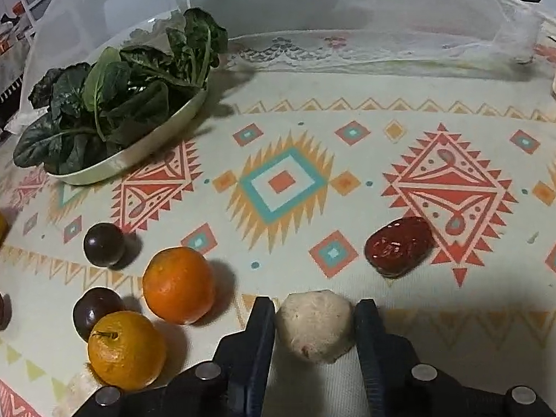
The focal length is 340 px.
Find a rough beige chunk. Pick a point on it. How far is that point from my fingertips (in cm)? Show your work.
Where the fingertips would meet: at (314, 313), depth ≈ 12.9 cm
Rough beige chunk: at (314, 323), depth ≈ 11.1 cm
Forward = object depth − fingertip depth = 11.1 − 12.9 = -1.8 cm
Right of the fingertips ≈ 0.0 cm
Down from the fingertips ≈ -0.2 cm
Distance = √(forward² + right² + down²) = √((-1.8)² + 0.0² + (-0.2)²) = 1.8 cm
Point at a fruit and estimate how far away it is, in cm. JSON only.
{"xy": [178, 278], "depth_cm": 12.2}
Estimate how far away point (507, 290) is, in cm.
12.4
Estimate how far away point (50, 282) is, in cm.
16.7
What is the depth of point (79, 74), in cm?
20.7
